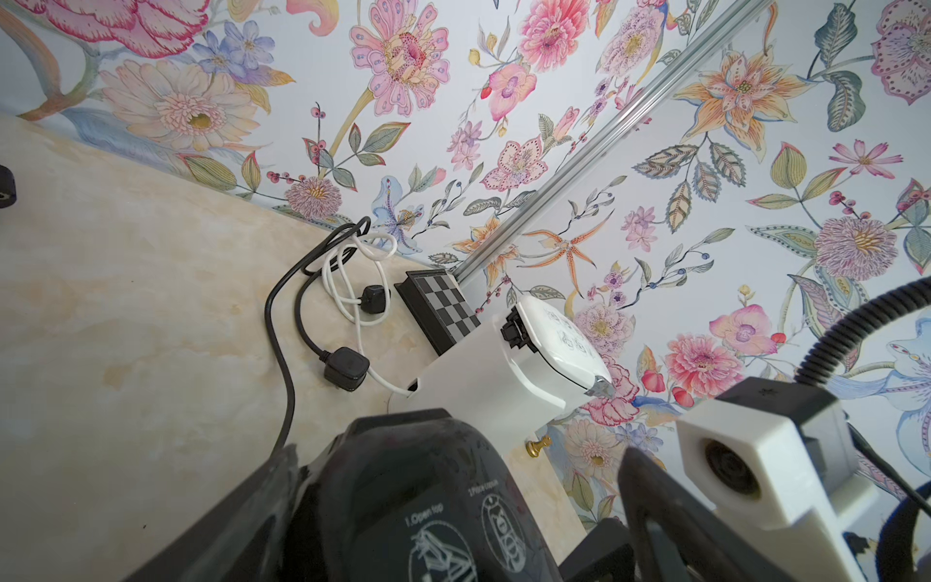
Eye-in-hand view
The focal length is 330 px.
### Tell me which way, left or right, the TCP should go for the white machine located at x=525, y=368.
right

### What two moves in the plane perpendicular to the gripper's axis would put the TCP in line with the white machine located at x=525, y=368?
6.6 cm right, then 13.5 cm down

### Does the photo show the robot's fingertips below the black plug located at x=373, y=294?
yes

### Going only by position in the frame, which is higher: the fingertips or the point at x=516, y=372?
the point at x=516, y=372

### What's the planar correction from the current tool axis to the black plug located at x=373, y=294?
13.3 cm left, then 15.0 cm down

